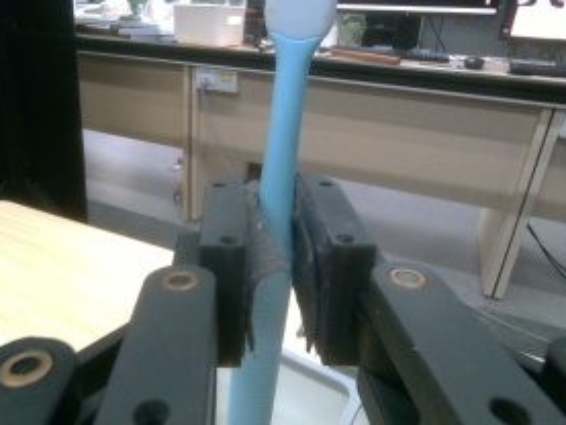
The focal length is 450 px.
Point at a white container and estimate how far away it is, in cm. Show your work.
Position in the image: (209, 23)
Edge pixels: (174, 25), (242, 25)
Size in pixels = 242 - 174 = 68 px
Real size ≈ 25.1 cm
Depth = focal length · real size / size in pixels = 450 · 25.1 / 68 = 166.1 cm
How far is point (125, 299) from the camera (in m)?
0.449
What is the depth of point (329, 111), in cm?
152.2
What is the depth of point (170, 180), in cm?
235.4
